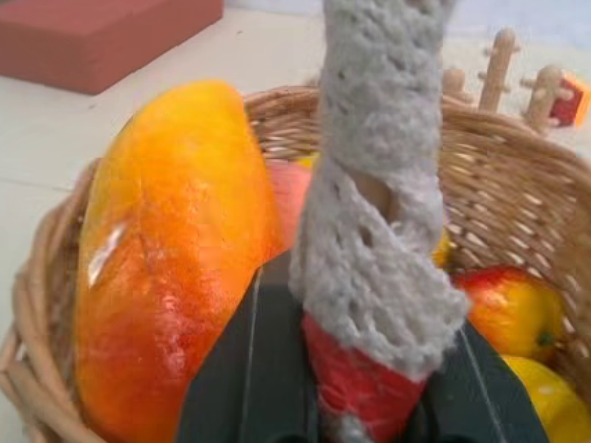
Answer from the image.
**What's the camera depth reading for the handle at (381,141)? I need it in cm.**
roughly 5.9 centimeters

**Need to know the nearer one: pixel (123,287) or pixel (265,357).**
pixel (265,357)

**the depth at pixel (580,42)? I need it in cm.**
roughly 60.8 centimeters

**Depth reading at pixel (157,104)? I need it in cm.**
roughly 16.1 centimeters

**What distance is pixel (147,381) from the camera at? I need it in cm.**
roughly 11.8 centimeters

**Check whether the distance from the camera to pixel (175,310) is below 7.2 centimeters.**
no

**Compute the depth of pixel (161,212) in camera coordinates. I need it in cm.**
roughly 13.1 centimeters

